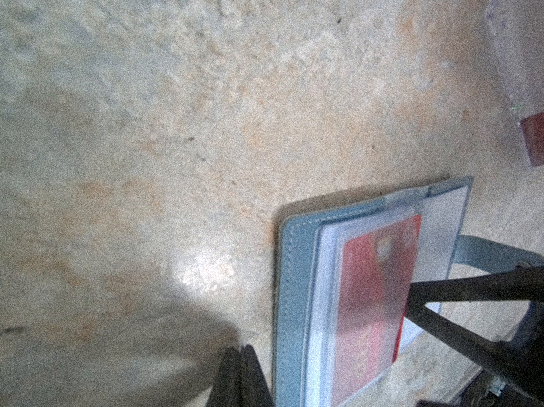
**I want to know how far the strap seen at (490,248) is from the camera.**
7.3 in, roughly.

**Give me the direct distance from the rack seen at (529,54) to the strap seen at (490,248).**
It's about 5.0 in.

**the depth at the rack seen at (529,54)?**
Estimated at 7.9 in.

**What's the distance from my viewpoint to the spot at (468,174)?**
The camera is 7.7 in from the spot at (468,174).

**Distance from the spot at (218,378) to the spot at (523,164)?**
It's about 13.0 in.

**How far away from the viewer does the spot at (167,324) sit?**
Its depth is about 2.9 in.

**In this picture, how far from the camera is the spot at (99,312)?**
Somewhere near 2.4 in.

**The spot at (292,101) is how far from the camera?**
The camera is 3.5 in from the spot at (292,101).

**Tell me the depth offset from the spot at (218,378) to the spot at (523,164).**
7.9 in more distance.

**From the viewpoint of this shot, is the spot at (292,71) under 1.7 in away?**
No.

